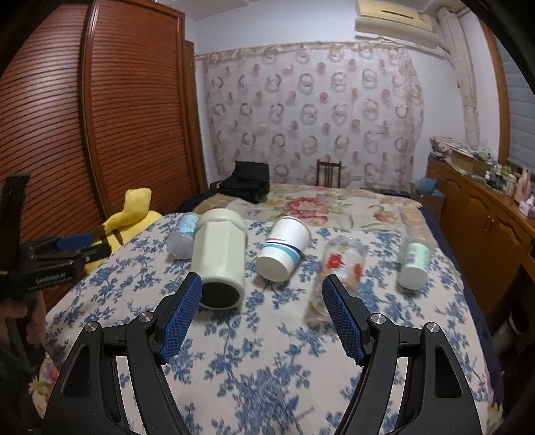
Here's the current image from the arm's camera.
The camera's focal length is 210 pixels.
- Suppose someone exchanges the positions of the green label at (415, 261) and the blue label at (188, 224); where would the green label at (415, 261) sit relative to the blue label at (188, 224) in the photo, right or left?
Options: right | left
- left
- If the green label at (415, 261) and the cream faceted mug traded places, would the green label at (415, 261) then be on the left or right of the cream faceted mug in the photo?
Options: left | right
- left
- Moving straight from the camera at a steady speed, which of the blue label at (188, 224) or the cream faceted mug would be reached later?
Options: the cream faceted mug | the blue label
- the blue label
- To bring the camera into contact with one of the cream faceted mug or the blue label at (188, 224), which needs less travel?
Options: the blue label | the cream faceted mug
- the cream faceted mug
